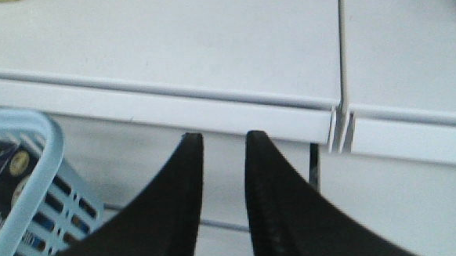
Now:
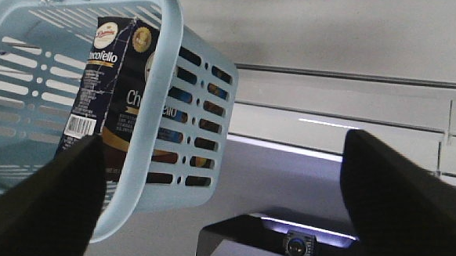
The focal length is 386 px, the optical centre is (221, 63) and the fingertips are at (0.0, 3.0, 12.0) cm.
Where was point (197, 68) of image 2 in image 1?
[65, 198]
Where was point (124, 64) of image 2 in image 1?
out of view
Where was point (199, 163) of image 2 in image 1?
out of view
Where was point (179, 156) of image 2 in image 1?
out of view
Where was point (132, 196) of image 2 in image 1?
out of view
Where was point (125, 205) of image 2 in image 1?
out of view
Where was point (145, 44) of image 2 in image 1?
[21, 169]
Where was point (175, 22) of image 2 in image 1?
[55, 152]
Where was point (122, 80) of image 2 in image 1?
out of view
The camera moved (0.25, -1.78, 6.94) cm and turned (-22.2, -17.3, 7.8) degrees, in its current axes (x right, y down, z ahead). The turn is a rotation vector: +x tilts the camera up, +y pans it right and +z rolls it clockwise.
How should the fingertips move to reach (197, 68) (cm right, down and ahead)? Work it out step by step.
Match in image 1: (65, 198)
Lens distortion: small
With the camera's turn undone = (65, 198) rotated by (22.2, 17.3, -7.8) degrees = (203, 49)
Disparity in y = 49 - 68 = -19 px
Pixels from centre = 49 - 63 = -14 px
Depth = (focal length * move down - pixels from centre * move ahead) / disparity = (386 * (-1.78) - (-14) * 6.94) / (-19) = (-687.08 - (-97.16)) / (-19) = -589.92 / (-19) = 31.0 cm
Right of the camera = (x - centre x) * depth / focal length = (197 - 221) * 31.0 / 386 = -1.9 cm
Down from the camera = (y - centre y) * depth / focal length = (68 - 63) * 31.0 / 386 = 0.4 cm
Offset = (right, down, depth) - fingertips = (-1.9, 0.4, 31.0) - (0.0, 3.0, 12.0) = (-1.9, -2.6, 19.0) cm
Between the fingers? no
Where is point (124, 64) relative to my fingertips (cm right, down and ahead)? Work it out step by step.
Match in image 1: out of view, so can't triangulate
Estimated depth ~ 27.7 cm
Right of the camera = (x - centre x) * depth / focal length = (124 - 221) * 27.7 / 386 = -7.0 cm
Down from the camera = (y - centre y) * depth / focal length = (64 - 63) * 27.7 / 386 = 0.1 cm
Offset = (right, down, depth) - fingertips = (-7.0, 0.1, 27.7) - (0.0, 3.0, 12.0) = (-7.0, -2.9, 15.7) cm
Between the fingers? no
